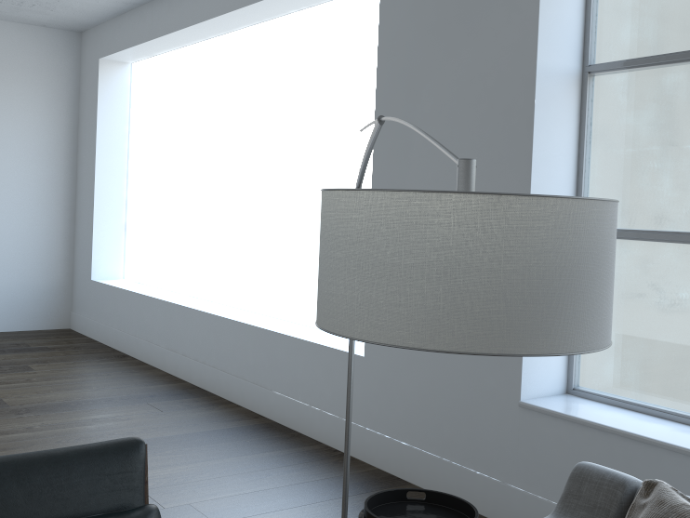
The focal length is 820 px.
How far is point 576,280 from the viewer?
1067 mm

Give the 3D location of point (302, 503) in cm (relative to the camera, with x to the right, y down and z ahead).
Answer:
(-21, 119, 405)

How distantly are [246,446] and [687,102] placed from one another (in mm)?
12585

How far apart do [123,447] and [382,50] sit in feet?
9.49

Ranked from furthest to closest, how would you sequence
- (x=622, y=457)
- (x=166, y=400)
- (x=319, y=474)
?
(x=166, y=400), (x=319, y=474), (x=622, y=457)

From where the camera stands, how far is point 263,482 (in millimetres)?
4323

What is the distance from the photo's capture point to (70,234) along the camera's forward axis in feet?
29.1

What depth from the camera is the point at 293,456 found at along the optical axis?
480cm

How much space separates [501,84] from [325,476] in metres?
2.23

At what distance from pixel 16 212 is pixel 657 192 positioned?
11.0 meters

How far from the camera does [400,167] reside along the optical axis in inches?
178

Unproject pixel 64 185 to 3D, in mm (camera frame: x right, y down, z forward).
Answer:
(-3030, -793, 8770)

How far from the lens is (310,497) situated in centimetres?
414

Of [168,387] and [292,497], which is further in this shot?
[168,387]

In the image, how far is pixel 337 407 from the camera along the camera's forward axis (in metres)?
4.99

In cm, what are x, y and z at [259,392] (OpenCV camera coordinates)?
(-59, 92, 569)

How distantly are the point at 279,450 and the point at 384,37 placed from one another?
2.47 metres

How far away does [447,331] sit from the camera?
41.0 inches

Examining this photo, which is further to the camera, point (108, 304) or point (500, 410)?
point (108, 304)

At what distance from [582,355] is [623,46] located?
5631mm

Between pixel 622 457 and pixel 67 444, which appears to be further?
pixel 67 444

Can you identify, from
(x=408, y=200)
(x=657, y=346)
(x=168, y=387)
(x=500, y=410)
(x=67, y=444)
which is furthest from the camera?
(x=657, y=346)

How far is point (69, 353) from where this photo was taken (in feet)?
24.6
